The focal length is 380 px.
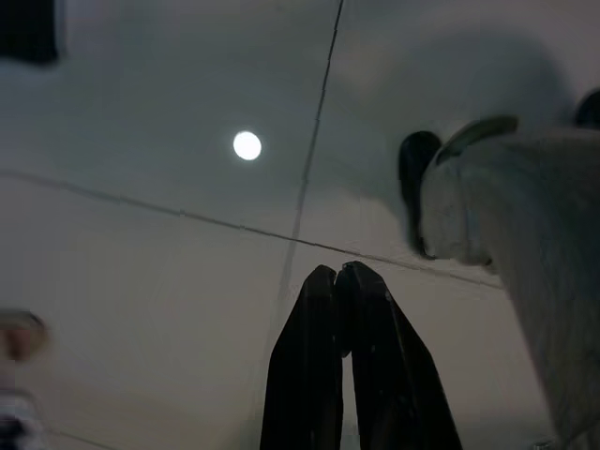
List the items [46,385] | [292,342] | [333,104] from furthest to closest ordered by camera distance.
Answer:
1. [46,385]
2. [333,104]
3. [292,342]

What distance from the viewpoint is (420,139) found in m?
0.588

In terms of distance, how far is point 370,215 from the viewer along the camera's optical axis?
626mm

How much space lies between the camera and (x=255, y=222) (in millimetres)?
649

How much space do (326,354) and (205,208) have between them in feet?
1.995

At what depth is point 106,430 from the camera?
2.709ft

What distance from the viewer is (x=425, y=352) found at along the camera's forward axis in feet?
0.240

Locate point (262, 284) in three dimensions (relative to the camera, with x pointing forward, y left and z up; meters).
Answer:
(0.675, 0.072, -0.107)

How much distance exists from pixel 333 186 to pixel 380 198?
7.8 cm

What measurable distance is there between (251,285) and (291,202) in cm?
16.8

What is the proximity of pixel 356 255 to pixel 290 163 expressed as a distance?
0.190 meters

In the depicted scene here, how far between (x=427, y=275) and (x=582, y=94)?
1.150ft

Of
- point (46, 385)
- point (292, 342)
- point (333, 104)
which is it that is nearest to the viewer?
point (292, 342)

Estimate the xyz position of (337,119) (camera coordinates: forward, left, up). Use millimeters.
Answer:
(595, -51, 162)

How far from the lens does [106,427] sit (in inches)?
32.44

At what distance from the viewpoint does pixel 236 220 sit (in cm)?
65.1

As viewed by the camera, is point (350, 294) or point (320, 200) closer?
point (350, 294)

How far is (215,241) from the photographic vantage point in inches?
26.27

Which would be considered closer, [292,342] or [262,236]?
[292,342]

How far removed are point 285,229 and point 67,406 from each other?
63.9cm

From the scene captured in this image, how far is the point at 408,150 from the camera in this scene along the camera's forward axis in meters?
0.594

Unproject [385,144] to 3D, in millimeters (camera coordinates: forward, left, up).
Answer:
(597, -127, 124)

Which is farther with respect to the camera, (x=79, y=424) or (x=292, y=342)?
(x=79, y=424)
